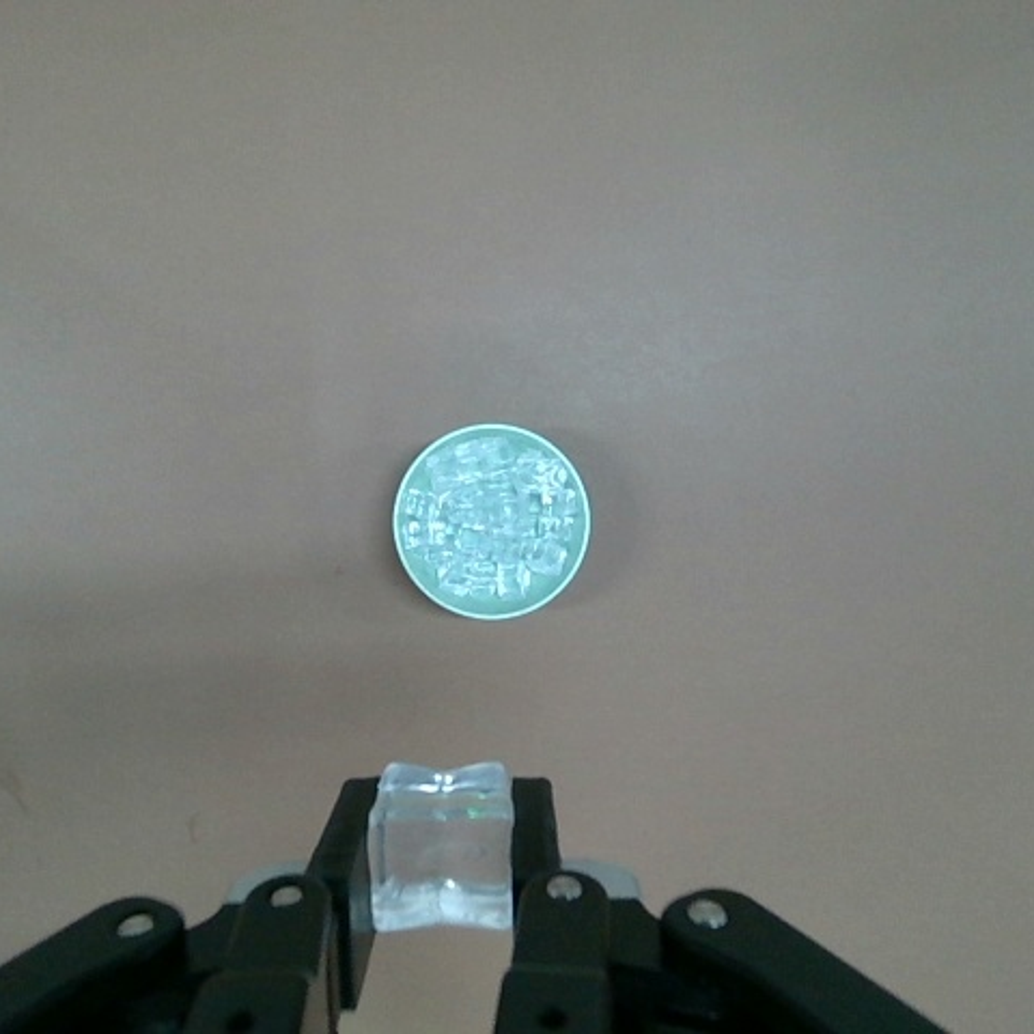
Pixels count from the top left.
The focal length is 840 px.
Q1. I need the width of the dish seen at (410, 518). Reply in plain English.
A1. 0.135 m wide.

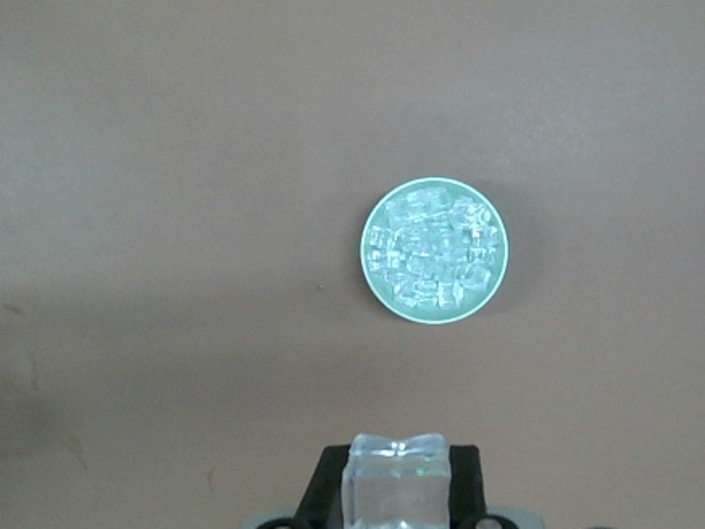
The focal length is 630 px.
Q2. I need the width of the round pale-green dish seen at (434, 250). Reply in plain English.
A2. 0.135 m wide.

